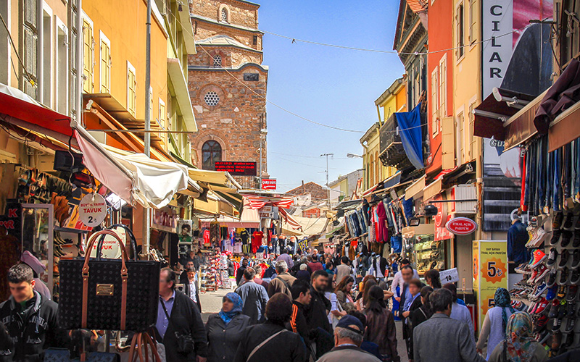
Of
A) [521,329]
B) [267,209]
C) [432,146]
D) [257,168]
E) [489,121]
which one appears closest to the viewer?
[521,329]

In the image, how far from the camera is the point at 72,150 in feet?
25.5

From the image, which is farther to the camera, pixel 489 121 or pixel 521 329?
pixel 489 121

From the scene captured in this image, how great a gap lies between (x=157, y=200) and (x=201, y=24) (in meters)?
45.7

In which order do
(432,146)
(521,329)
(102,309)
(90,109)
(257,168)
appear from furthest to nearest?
(257,168), (432,146), (90,109), (521,329), (102,309)

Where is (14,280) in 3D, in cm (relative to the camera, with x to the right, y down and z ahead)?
(-225, 81, 537)

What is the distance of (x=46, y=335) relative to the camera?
5.49m

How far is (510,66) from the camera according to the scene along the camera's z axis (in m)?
13.5

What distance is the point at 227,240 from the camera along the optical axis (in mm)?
28734

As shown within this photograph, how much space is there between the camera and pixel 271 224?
4031 centimetres

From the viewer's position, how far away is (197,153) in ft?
153

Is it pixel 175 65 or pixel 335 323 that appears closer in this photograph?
pixel 335 323

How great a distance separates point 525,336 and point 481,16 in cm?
993

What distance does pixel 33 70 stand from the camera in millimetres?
9555

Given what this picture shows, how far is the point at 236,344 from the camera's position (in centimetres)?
688

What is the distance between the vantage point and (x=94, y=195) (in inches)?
311

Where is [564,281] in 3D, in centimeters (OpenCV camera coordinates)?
(303, 111, 725)

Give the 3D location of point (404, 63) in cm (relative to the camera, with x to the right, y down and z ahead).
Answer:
(470, -485, 2703)

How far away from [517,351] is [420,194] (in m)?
10.7

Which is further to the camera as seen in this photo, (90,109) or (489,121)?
(90,109)

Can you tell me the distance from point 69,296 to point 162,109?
59.9ft

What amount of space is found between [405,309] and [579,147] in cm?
452

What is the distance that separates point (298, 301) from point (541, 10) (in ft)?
32.0
